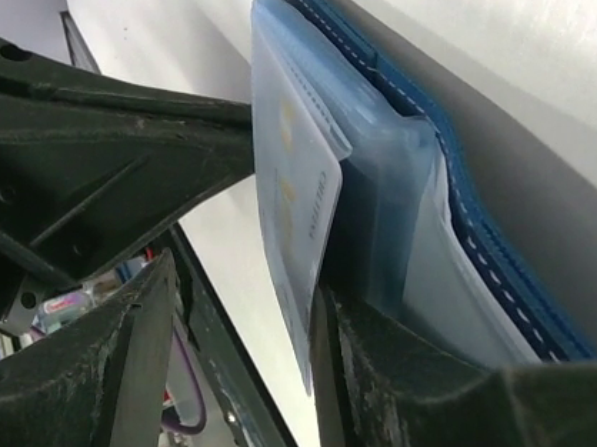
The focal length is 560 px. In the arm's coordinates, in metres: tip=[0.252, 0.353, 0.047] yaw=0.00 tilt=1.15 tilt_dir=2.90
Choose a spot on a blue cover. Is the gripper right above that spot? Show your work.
Blue cover: at (542, 322)
Going straight down, the gripper lands at: (277, 254)
Error right in the image ≈ 0.069 m
Error up in the image ≈ 0.043 m (measured parallel to the ground, though from here the point appears below the landing spot)
Image right, in the arm's axes = (cos(yaw), sin(yaw)) = (cos(0.00), sin(0.00)) = (1.000, 0.000)
Image up, in the arm's axes = (-sin(yaw), cos(yaw)) = (0.000, 1.000)
Move = error right × image right + error up × image up = 0.069 × (1.000, 0.000) + 0.043 × (0.000, 1.000) = (0.069, 0.043) m
Goal = tip + move = (0.252, 0.353) + (0.069, 0.043) = (0.321, 0.396) m
Length of the move = √(0.069² + 0.043²) = 0.081 m
Lined up (within 0.02 m)? 0.081 ≥ 0.02, so no
